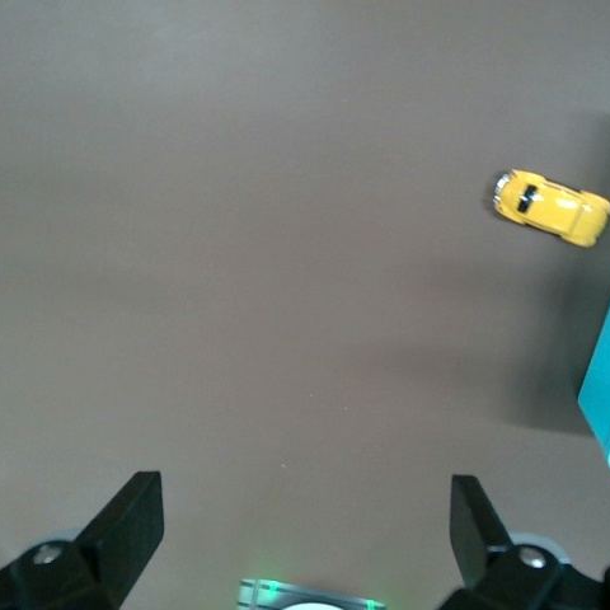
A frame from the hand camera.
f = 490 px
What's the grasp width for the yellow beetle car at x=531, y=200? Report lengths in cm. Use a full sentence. In reality, the yellow beetle car at x=531, y=200 is 4.3 centimetres wide.
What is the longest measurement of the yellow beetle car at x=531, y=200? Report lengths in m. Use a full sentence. The estimated length of the yellow beetle car at x=531, y=200 is 0.107 metres.
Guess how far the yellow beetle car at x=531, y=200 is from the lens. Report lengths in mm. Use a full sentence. The yellow beetle car at x=531, y=200 is at a depth of 449 millimetres.
